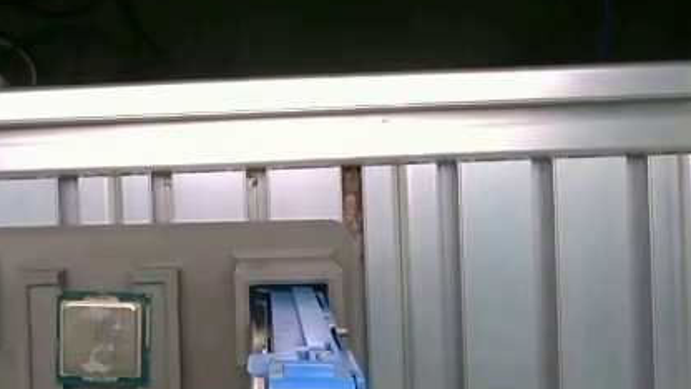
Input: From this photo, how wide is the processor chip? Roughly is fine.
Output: 35 mm.
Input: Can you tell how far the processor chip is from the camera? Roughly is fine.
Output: 258 mm.
